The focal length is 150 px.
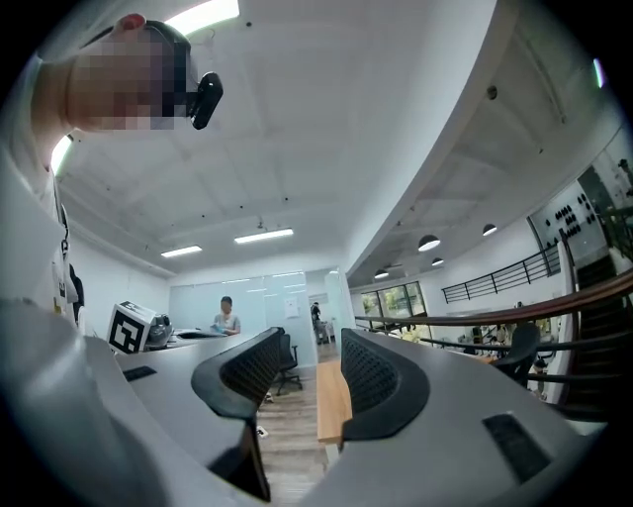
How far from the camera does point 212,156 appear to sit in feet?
6.351

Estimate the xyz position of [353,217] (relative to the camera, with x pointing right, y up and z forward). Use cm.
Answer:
(72.7, 71.9, 279.8)

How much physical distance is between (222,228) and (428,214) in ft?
20.008

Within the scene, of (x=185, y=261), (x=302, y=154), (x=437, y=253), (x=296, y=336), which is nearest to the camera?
(x=302, y=154)

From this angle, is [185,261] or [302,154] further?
[185,261]

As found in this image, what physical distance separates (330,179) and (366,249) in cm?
156.9

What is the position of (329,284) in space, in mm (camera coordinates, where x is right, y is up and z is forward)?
(406, -877, 4304)

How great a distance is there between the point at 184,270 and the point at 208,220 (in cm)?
200.0

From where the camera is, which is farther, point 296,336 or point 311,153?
point 296,336

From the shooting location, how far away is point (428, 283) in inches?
261.98

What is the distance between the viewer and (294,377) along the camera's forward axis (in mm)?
2234

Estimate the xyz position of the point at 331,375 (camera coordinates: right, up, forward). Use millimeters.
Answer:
(126, -955, 991)

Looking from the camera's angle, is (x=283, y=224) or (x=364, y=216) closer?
(x=364, y=216)

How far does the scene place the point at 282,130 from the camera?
1854mm

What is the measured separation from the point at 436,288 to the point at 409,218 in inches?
196.16

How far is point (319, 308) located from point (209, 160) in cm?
566.3

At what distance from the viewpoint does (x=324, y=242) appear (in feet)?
13.466

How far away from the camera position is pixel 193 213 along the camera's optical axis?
9.491 feet

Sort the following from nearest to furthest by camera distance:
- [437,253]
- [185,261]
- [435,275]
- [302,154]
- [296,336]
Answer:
[302,154]
[296,336]
[185,261]
[437,253]
[435,275]

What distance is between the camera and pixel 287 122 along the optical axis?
1755 millimetres

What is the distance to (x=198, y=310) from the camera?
130.82 inches

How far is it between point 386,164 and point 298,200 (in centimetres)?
218.1

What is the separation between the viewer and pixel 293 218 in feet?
11.998
